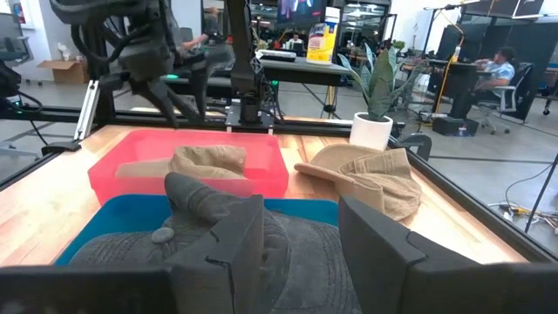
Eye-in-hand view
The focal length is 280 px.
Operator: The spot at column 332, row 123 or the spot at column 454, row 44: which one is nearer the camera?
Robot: The spot at column 332, row 123
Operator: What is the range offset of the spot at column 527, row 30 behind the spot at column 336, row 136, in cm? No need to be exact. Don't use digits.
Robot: Two hundred fifty-four centimetres
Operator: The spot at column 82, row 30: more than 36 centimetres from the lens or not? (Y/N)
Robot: Y
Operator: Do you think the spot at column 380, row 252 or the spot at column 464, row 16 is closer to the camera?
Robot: The spot at column 380, row 252
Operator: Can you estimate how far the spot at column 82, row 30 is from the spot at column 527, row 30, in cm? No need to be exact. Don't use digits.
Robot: Four hundred fifty-one centimetres
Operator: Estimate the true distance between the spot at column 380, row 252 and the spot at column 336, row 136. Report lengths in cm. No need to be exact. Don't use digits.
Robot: Seventy-two centimetres
